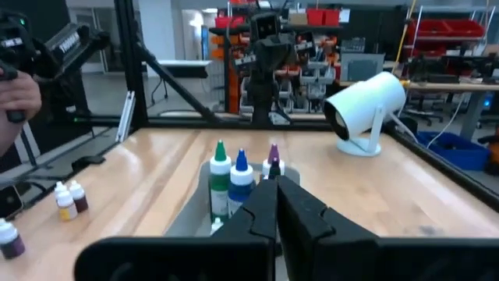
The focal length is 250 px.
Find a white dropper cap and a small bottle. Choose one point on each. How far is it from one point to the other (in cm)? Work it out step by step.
White dropper cap: at (76, 190), depth ≈ 36.9 cm
Small bottle: at (68, 211), depth ≈ 35.7 cm
Difference across the image ≈ 2.8 cm
Depth difference = 36.9 - 35.7 = 1.2 cm
Total distance = √(difference across the image² + depth difference²) = √(2.8² + 1.2²) = 3.0 cm
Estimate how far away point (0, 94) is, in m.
0.370
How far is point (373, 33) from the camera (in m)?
3.650
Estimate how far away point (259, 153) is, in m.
0.589
